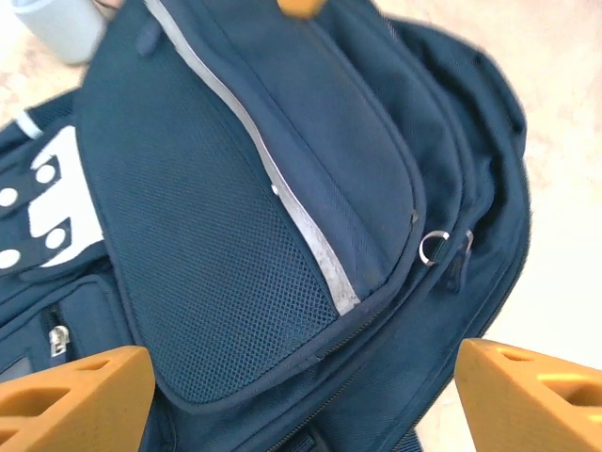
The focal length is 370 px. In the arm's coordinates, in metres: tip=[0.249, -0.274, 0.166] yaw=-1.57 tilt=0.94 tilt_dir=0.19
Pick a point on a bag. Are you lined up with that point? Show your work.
Bag: pixel (236, 236)
Where the gripper would land if lowered vertically: (339, 375)
Offset right in the picture ~ -0.042 m
Offset up in the picture ~ 0.058 m
Picture right, in the arm's axes = (cos(yaw), sin(yaw)) = (cos(-1.57), sin(-1.57)) = (0.001, -1.000)
Picture up, in the arm's axes = (-sin(yaw), cos(yaw)) = (1.000, 0.001)
Move = offset right * picture right + offset up * picture up = -0.042 * (0.001, -1.000) + 0.058 * (1.000, 0.001) = (0.058, 0.042) m
New position = tip + move = (0.249, -0.274) + (0.058, 0.042) = (0.307, -0.232) m
Length of the move = sqrt(0.058**2 + 0.042**2) = 0.072 m
Lined up (within 0.02 m)? 0.072 >= 0.02, so no
